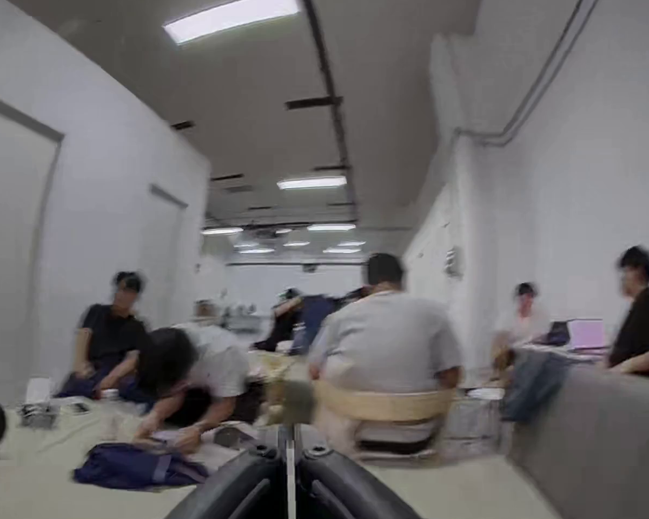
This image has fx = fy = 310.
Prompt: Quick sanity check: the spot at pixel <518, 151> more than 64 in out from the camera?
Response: yep

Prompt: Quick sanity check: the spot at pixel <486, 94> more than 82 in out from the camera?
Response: yep

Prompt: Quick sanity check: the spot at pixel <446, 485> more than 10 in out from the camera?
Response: yep

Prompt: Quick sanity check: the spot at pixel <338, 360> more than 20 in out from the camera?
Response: yep

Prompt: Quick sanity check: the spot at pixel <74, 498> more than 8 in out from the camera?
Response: yep

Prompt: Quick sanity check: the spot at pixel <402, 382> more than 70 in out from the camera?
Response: nope

